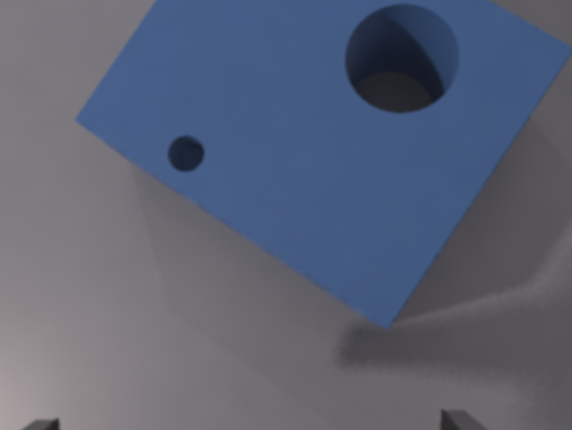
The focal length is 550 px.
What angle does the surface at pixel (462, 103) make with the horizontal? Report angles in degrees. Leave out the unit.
0
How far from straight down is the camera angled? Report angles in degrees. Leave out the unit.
12
